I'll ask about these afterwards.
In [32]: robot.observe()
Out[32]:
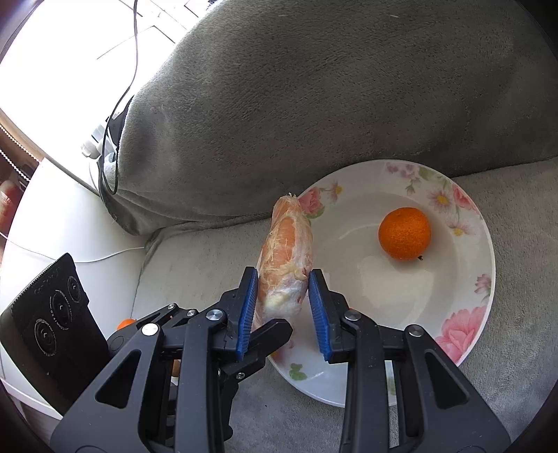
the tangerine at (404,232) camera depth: 4.6 inches
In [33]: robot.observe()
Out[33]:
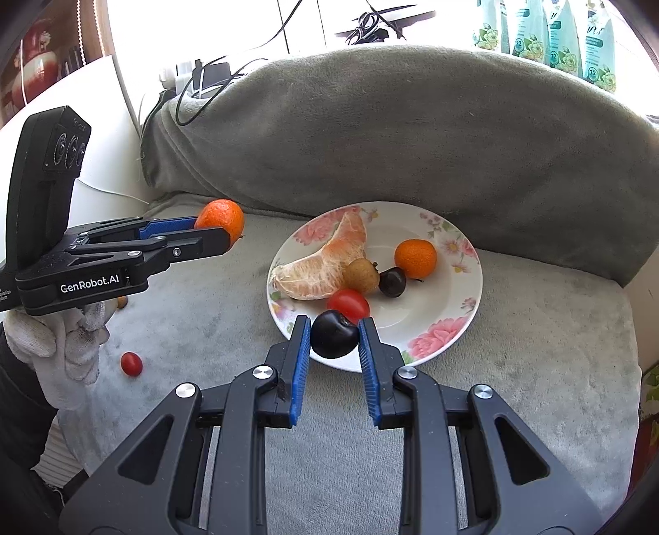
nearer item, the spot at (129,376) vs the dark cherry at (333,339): the dark cherry at (333,339)
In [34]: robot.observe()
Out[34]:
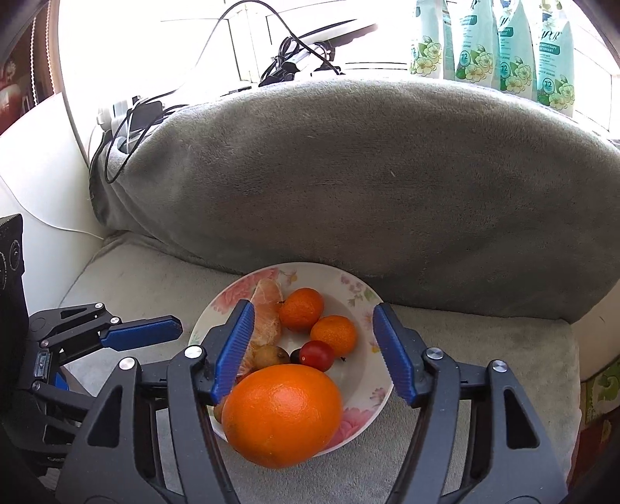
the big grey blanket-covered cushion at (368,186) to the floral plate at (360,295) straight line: 3.9 inches
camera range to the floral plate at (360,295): 8.0 inches
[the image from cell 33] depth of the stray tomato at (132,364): 6.9 inches
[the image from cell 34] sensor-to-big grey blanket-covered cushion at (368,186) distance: 5.8 inches
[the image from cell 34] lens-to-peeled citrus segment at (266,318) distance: 7.8 inches
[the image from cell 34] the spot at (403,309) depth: 8.5 inches
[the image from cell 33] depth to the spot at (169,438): 1.7 inches
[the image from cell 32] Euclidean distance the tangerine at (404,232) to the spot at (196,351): 4.9 inches
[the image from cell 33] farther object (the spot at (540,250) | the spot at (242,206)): the spot at (242,206)
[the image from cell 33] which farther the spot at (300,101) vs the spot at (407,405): the spot at (300,101)
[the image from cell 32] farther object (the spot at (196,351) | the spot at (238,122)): the spot at (238,122)
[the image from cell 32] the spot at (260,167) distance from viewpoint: 6.9 inches
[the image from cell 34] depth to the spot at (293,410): 3.8 inches
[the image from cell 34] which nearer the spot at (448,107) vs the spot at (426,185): the spot at (448,107)
